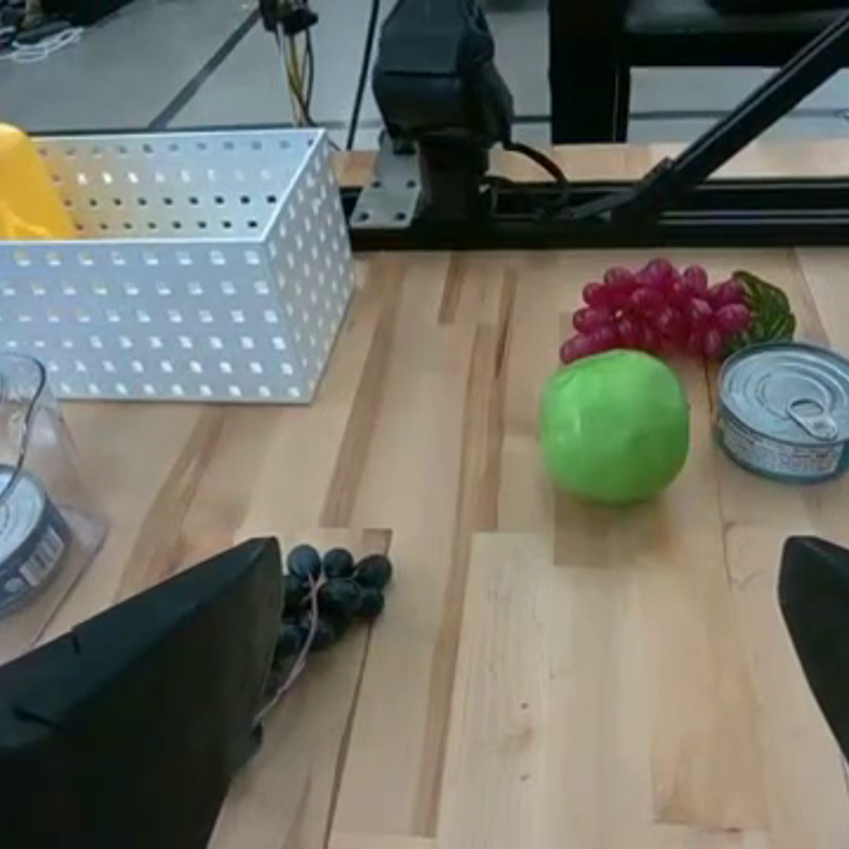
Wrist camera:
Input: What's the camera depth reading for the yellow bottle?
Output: Its depth is about 0.488 m.
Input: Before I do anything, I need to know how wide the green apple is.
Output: Just about 0.076 m.
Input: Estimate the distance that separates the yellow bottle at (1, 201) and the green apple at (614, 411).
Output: ~0.413 m
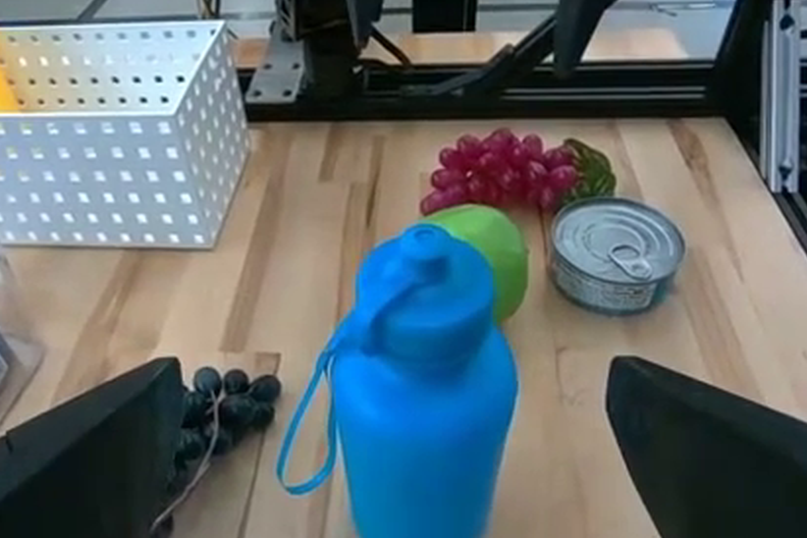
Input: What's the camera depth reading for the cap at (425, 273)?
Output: Its depth is about 0.208 m.
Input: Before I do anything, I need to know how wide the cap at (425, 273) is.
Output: Just about 0.046 m.
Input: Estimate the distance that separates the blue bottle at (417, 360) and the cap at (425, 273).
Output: ~0.030 m
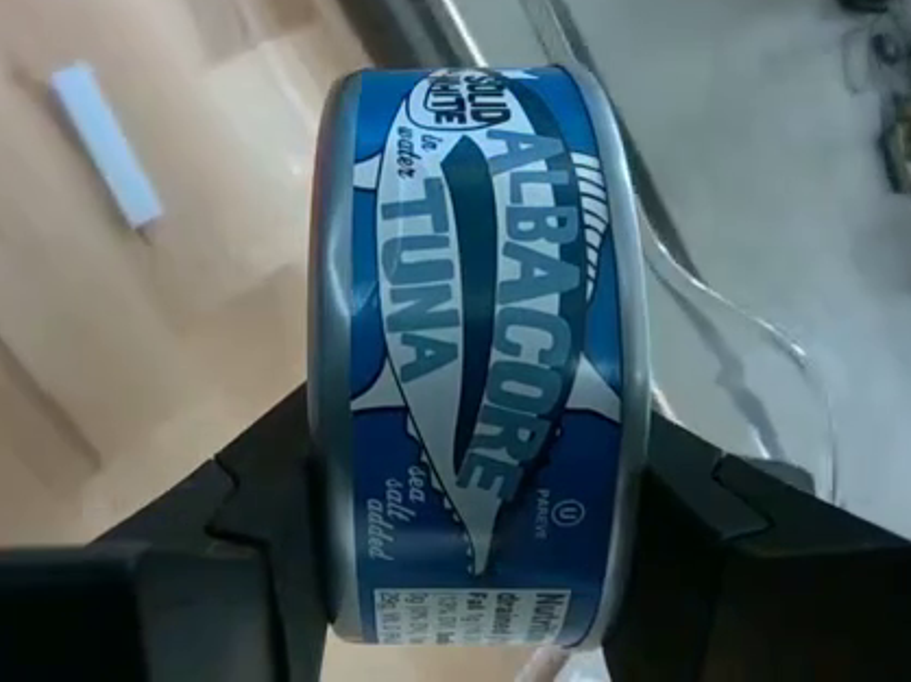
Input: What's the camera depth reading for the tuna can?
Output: Its depth is about 0.073 m.
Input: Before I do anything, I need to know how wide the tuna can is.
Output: Just about 0.035 m.
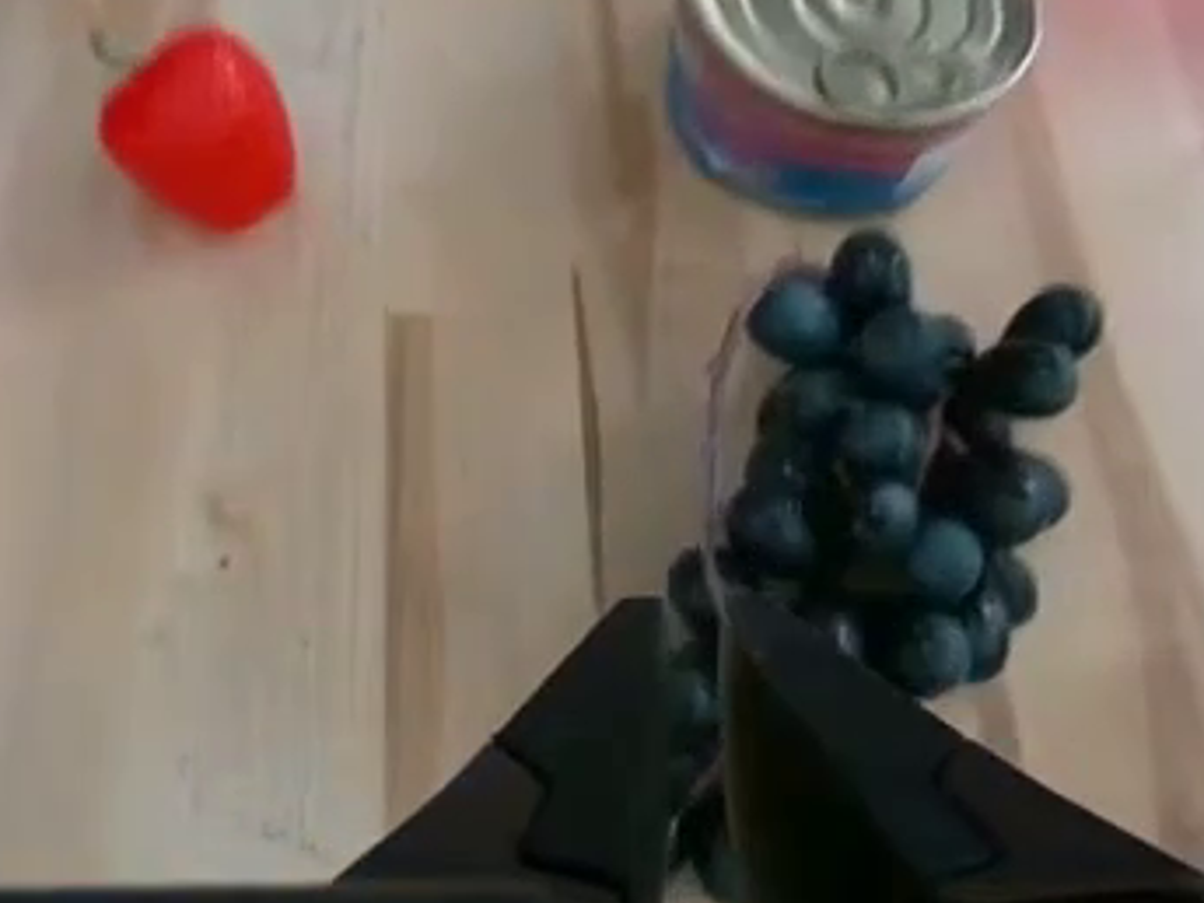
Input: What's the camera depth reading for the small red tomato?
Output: Its depth is about 0.249 m.
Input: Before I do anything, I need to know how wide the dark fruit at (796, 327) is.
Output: Just about 0.020 m.
